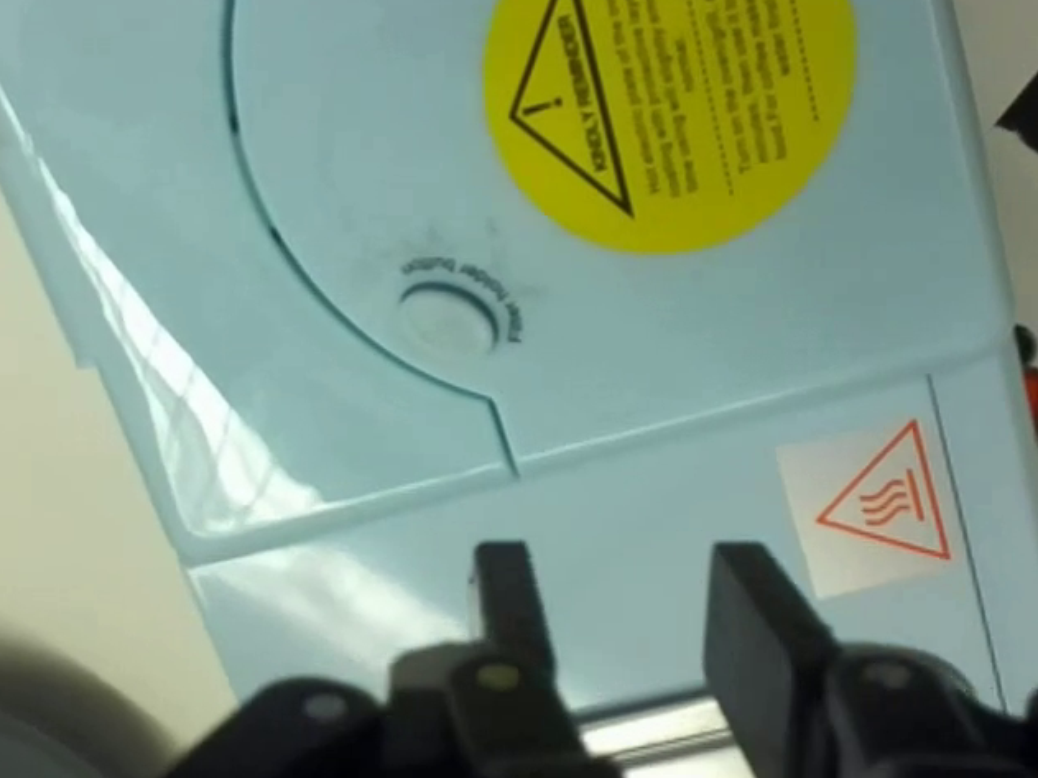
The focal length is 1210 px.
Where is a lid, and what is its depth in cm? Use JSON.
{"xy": [370, 138], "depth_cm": 22.8}
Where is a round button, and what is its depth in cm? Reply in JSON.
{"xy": [451, 318], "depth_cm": 23.7}
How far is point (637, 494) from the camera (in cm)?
24.8
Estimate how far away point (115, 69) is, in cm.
23.0
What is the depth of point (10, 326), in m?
0.489
